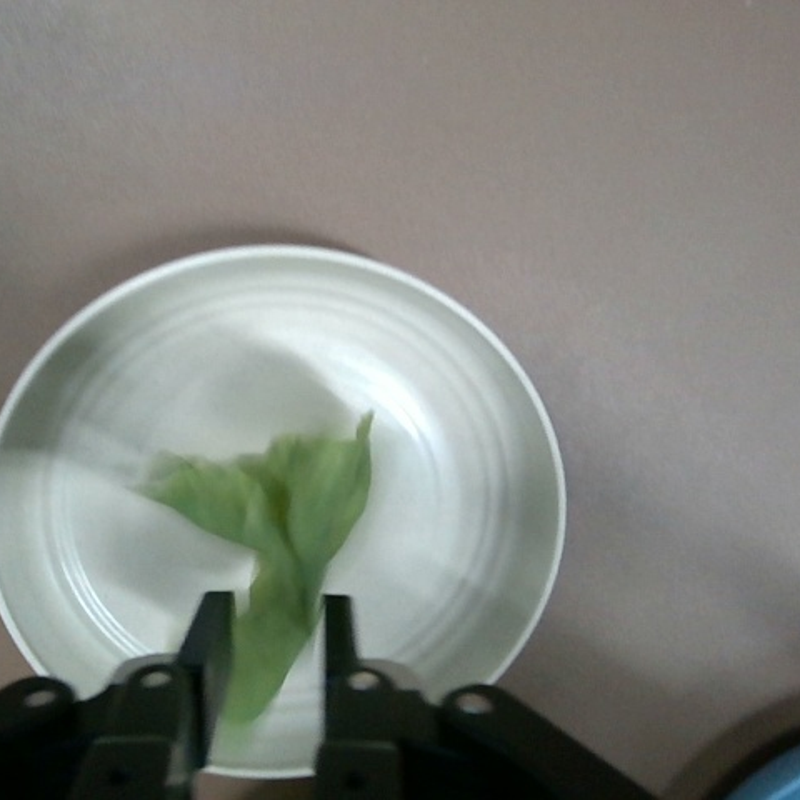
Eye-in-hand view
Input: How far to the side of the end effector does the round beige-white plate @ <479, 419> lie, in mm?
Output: Right: 66 millimeters.
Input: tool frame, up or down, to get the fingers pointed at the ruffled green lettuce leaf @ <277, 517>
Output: Up.
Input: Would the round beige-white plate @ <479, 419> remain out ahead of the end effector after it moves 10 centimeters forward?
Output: No.
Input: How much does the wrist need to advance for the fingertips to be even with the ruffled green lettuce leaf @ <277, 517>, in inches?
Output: 1.6 inches.
